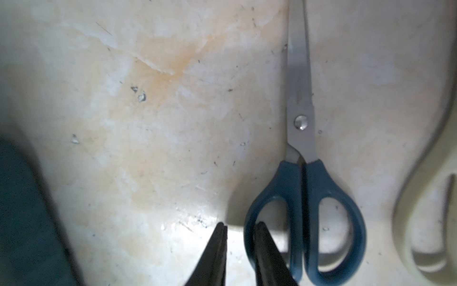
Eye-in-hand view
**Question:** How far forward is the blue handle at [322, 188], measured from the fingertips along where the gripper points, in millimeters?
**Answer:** About 6 millimeters along the axis.

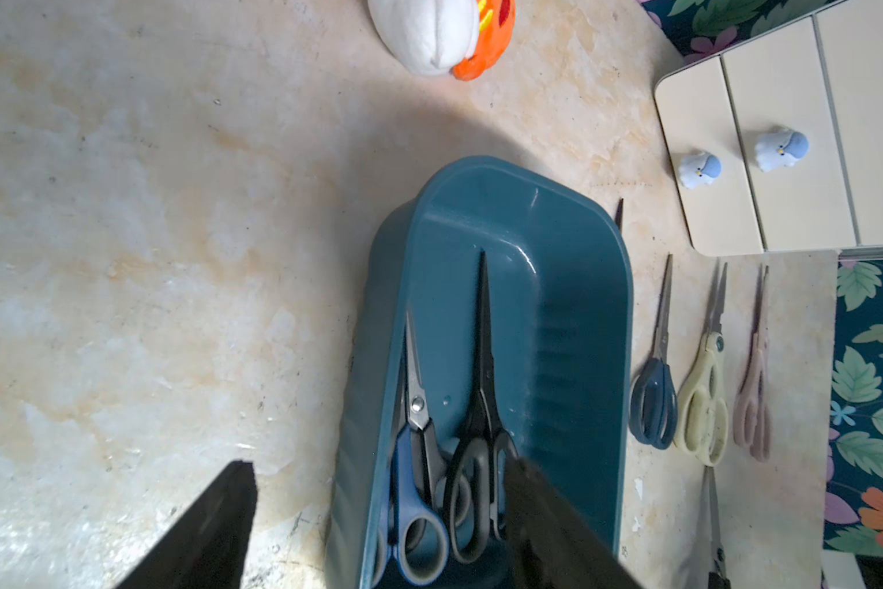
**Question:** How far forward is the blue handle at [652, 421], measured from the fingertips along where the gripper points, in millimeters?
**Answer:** About 178 millimeters along the axis.

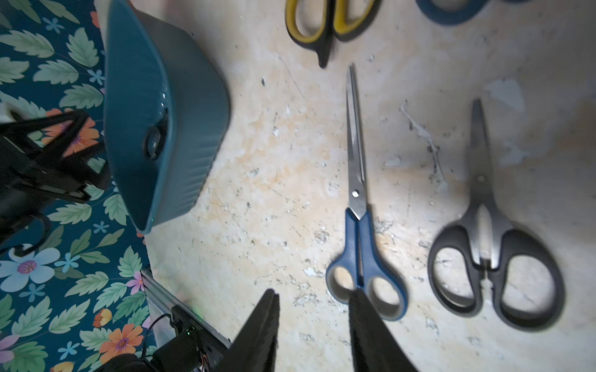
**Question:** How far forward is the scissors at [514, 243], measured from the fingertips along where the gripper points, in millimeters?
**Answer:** About 22 millimeters along the axis.

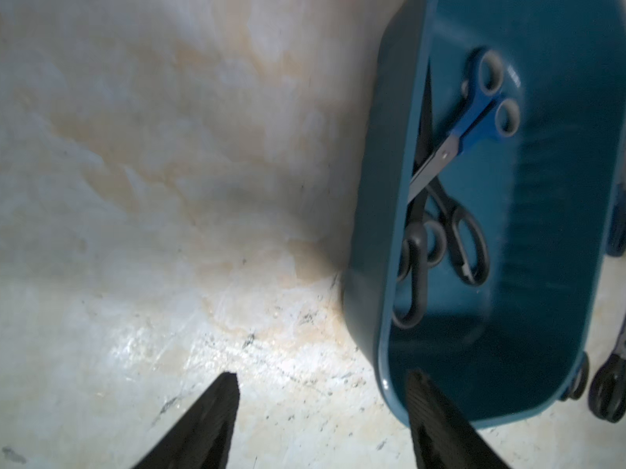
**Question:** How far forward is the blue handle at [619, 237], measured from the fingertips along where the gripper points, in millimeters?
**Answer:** About 188 millimeters along the axis.

